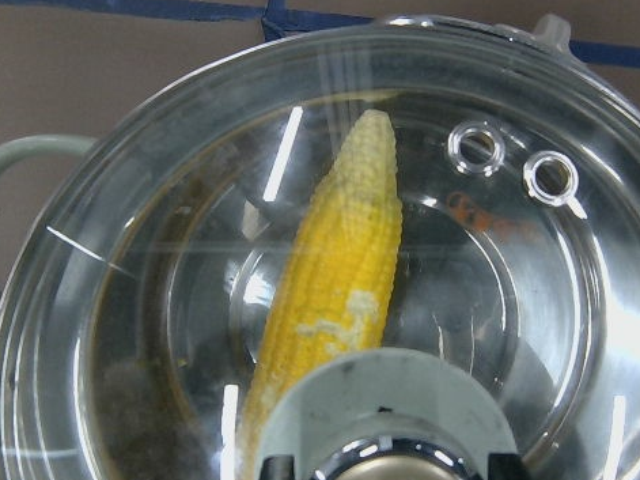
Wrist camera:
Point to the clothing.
I can't spot any clothing.
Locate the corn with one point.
(341,288)
